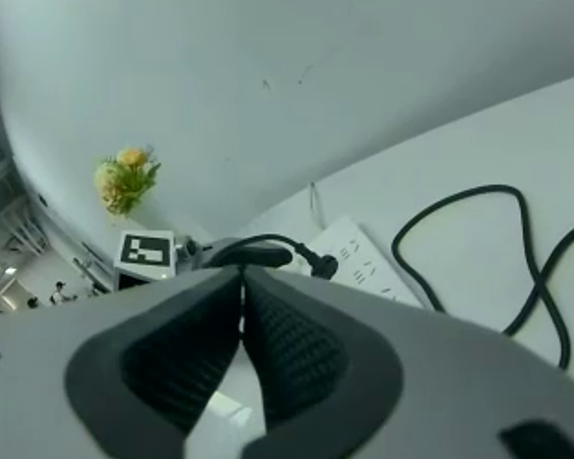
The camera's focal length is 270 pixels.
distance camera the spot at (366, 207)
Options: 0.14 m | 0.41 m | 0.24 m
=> 0.41 m
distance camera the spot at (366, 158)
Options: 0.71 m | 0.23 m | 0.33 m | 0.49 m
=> 0.49 m
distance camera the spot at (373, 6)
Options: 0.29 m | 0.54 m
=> 0.29 m
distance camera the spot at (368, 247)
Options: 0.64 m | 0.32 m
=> 0.32 m
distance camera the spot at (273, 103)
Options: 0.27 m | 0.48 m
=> 0.48 m
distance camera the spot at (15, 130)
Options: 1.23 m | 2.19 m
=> 1.23 m
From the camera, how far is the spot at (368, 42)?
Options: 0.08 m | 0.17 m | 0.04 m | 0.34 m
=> 0.34 m
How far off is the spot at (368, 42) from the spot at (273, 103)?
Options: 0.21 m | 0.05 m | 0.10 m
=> 0.21 m
